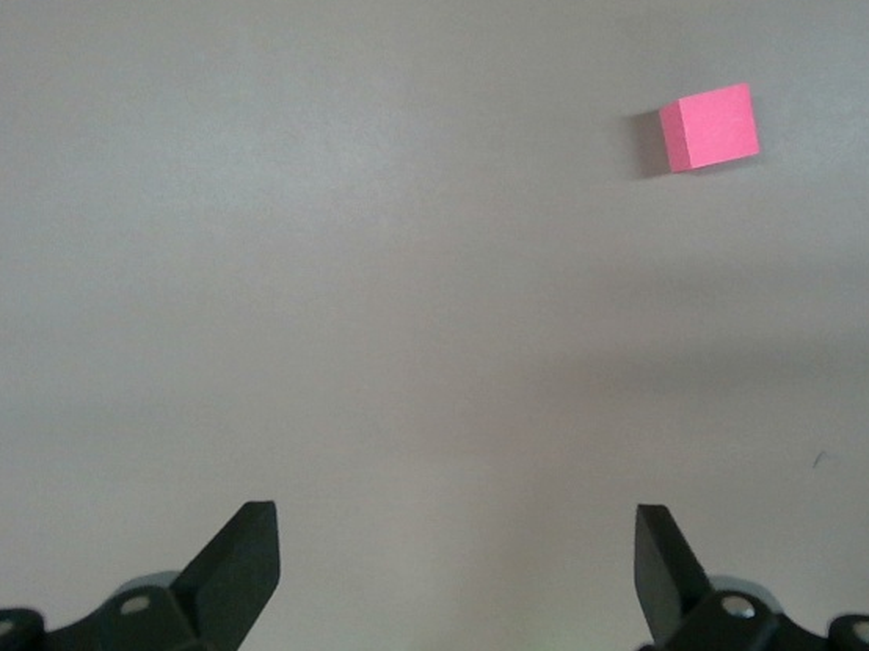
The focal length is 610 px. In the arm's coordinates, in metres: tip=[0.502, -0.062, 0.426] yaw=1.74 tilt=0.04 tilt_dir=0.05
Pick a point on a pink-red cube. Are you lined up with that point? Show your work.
Pink-red cube: pixel (711, 129)
Spot straight below the gripper: (486, 315)
Offset right in the image ≈ 0.192 m
Offset up in the image ≈ 0.164 m
Image right, in the arm's axes = (cos(yaw), sin(yaw)) = (cos(1.74), sin(1.74)) = (-0.168, 0.986)
Image up, in the arm's axes = (-sin(yaw), cos(yaw)) = (-0.986, -0.168)
Move = offset right × image right + offset up × image up = 0.192 × (-0.168, 0.986) + 0.164 × (-0.986, -0.168) = (-0.194, 0.162) m
Goal = tip + move = (0.502, -0.062) + (-0.194, 0.162) = (0.308, 0.100) m
Length of the move = √((-0.194)² + 0.162²) = 0.253 m
Lined up (within 0.02 m)? 0.253 ≥ 0.02, so no
